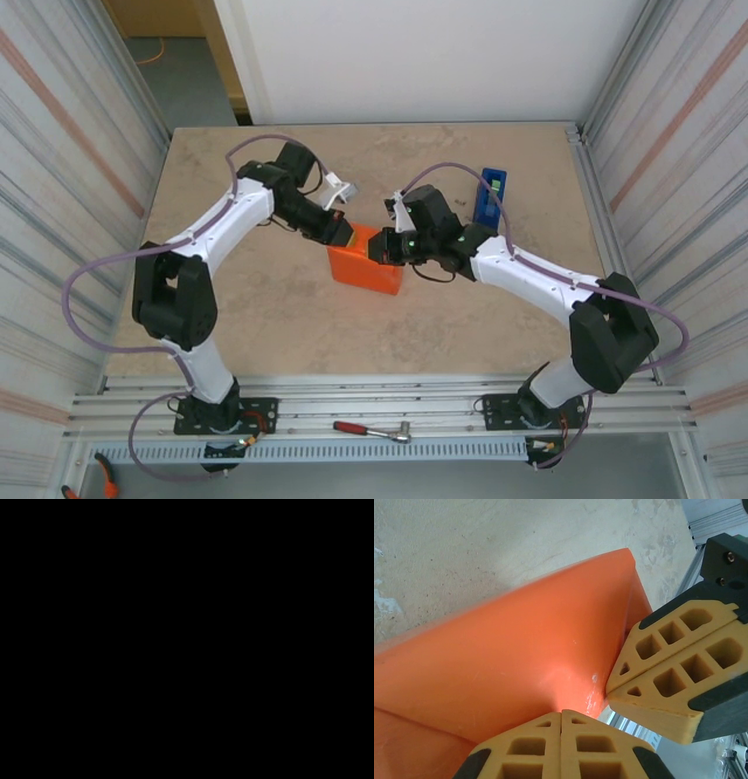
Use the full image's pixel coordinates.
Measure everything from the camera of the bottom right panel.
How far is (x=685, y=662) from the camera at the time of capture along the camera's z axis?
0.094m

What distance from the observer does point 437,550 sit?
0.672 ft

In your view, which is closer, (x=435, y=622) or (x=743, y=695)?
(x=743, y=695)

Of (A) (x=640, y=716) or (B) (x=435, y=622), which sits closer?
(A) (x=640, y=716)

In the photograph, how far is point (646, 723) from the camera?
0.104 meters

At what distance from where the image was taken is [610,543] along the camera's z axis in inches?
14.01

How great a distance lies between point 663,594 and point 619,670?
409 mm

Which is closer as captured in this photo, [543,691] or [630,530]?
[543,691]

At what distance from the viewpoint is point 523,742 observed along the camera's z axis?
0.236 ft

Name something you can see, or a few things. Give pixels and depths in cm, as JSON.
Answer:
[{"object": "paper", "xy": [509, 657], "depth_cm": 7.9}]

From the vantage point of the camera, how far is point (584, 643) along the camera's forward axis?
10.0cm

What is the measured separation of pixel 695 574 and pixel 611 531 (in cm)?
31.5

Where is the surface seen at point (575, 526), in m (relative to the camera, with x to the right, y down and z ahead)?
(0.024, -0.153, 0.311)

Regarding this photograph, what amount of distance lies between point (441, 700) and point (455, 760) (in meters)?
0.020

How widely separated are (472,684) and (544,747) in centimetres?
3.0

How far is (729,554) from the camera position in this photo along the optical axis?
0.110m

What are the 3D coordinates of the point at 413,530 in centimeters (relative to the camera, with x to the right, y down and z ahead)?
(-12.5, -9.2, 19.3)

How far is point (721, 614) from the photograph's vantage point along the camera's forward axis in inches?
3.66
